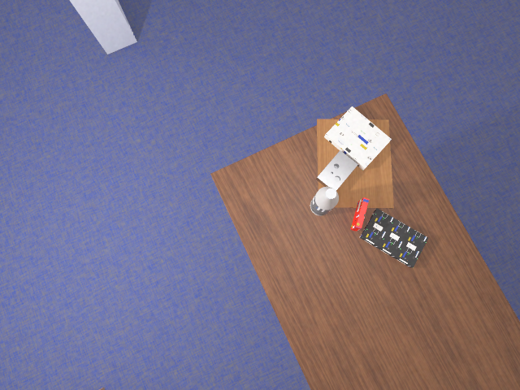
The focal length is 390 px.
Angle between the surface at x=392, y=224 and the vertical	90°
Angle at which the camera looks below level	79°
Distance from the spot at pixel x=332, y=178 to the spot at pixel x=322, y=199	18 cm
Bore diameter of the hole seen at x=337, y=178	2 cm
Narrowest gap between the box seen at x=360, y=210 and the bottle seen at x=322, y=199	8 cm
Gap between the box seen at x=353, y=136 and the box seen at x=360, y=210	11 cm
